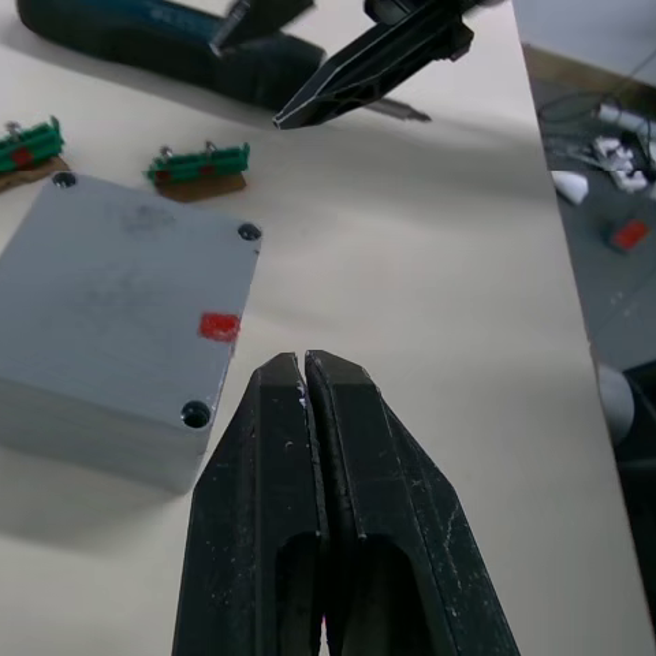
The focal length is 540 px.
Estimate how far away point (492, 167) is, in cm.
30.9
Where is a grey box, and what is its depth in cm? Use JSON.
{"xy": [88, 354], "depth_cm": 14.2}
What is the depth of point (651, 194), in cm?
147.2
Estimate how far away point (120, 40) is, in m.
0.28
